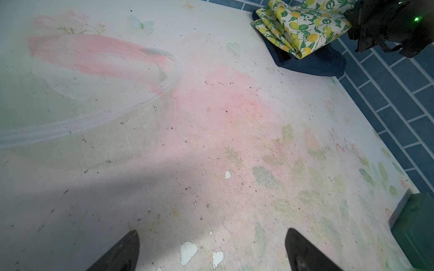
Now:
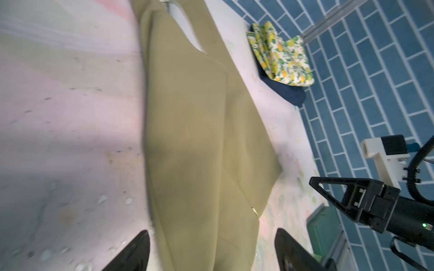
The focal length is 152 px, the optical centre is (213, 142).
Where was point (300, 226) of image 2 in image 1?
[381, 235]
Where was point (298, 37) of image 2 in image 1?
out of view
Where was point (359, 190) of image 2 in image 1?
moved
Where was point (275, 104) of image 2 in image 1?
[306, 88]
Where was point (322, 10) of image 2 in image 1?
out of view
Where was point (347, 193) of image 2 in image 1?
moved
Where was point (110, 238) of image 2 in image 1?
out of view
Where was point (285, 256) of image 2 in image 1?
on the gripper
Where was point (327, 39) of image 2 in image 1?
out of view
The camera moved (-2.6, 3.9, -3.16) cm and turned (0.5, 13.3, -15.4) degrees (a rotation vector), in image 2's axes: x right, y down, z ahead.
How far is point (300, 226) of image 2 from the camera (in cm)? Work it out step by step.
Match in image 1: (381, 235)
Lens distortion: small, but non-square pixels can throw off triangulation
Depth by eye ≈ 37.6 cm
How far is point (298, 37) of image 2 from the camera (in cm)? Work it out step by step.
Match in image 1: out of view, so can't triangulate
Depth by eye ≈ 51.6 cm
